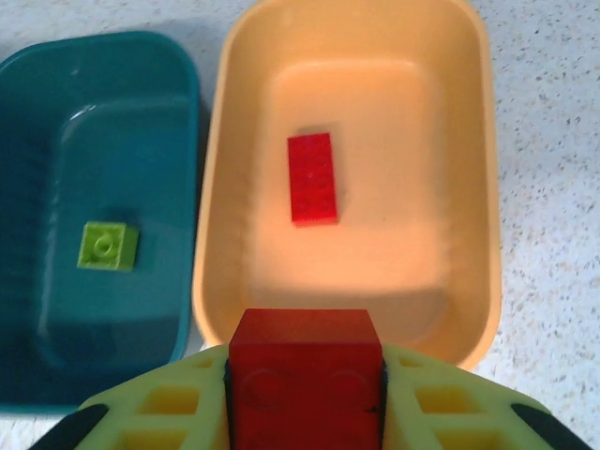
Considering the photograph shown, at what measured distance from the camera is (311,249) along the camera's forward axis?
264mm

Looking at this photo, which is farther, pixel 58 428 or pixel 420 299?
pixel 420 299

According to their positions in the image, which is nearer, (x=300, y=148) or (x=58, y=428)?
(x=58, y=428)

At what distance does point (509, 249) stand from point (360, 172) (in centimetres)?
11.5

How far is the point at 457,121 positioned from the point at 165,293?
0.239m

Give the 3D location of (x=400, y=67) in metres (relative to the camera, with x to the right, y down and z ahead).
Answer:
(0.076, -0.124, 0.280)

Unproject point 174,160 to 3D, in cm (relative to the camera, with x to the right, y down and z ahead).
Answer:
(-10.2, -5.5, 29.4)

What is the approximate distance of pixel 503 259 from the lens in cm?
24.8

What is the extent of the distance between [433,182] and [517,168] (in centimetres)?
6.1

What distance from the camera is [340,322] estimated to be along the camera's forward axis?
0.083 m

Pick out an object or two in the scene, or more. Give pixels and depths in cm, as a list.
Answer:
- small red brick [305,367]: 7.2 cm
- orange-yellow bin [394,123]: 27.5 cm

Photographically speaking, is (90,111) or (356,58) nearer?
(356,58)

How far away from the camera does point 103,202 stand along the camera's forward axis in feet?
0.968

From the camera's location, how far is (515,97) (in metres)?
0.271

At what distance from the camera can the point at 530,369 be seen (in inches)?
9.16

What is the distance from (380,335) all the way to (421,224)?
3.20 inches

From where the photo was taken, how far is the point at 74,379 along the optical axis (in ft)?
0.864

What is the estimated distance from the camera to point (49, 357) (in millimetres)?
271
